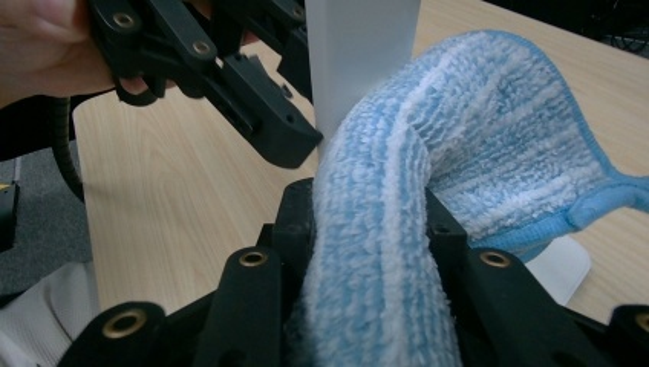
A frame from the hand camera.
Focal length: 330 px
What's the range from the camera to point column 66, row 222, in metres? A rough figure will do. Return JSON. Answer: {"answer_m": 1.11}
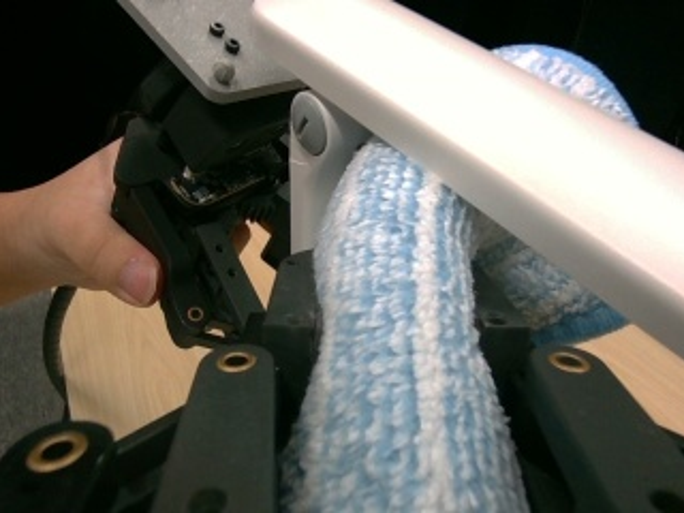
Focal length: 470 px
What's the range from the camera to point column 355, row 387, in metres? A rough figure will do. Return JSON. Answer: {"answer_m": 0.07}
